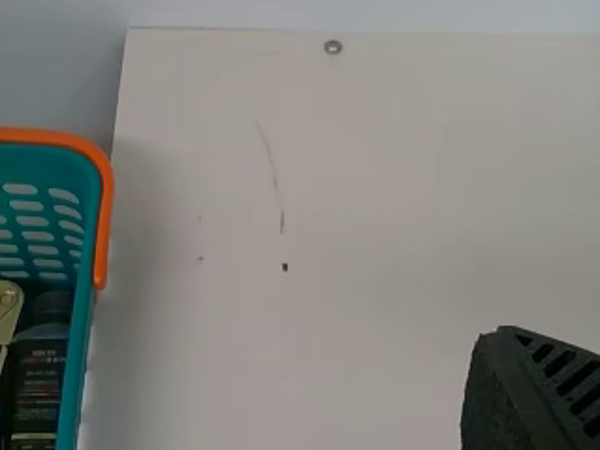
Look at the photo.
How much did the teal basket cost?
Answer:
I can't tell the basket's price from the photo.
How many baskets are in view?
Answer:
There is one basket in view.
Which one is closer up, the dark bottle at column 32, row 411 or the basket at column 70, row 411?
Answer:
basket
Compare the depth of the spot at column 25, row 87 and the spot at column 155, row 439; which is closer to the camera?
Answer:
spot at column 155, row 439
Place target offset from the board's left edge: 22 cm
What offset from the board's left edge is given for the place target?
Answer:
22 cm
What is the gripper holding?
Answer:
The gripper doesn't appear to be holding anything.
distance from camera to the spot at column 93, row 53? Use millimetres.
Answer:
638
